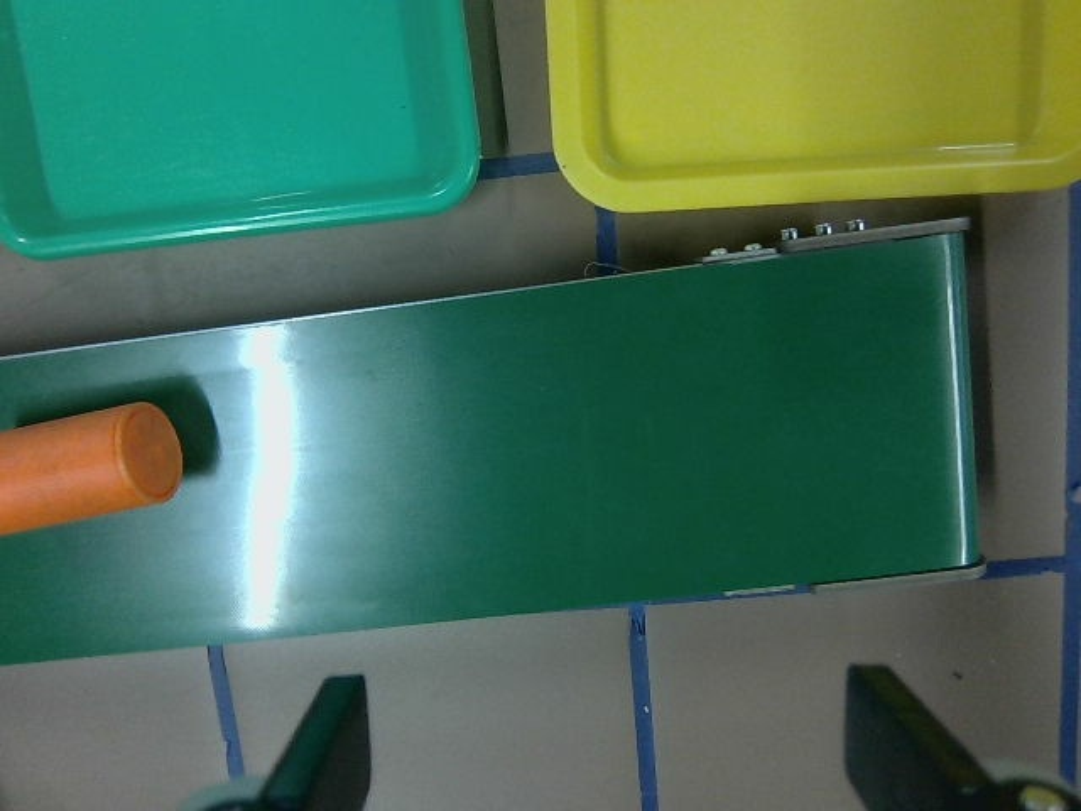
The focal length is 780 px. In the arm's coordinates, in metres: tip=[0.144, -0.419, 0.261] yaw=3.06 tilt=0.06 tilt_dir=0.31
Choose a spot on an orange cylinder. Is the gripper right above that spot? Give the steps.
Orange cylinder: pixel (73, 468)
Where the gripper would land: (596, 485)
Error right in the image ≈ -0.220 m
Error up in the image ≈ 0.015 m
Image right, in the arm's axes = (cos(yaw), sin(yaw)) = (cos(3.06), sin(3.06)) = (-0.997, 0.082)
Image up, in the arm's axes = (-sin(yaw), cos(yaw)) = (-0.082, -0.997)
Move = error right × image right + error up × image up = -0.220 × (-0.997, 0.082) + 0.015 × (-0.082, -0.997) = (0.218, -0.033) m
New position = tip + move = (0.144, -0.419) + (0.218, -0.033) = (0.362, -0.452) m
Length of the move = √(0.218² + (-0.033)²) = 0.220 m
Lined up (within 0.02 m)? 0.220 ≥ 0.02, so no
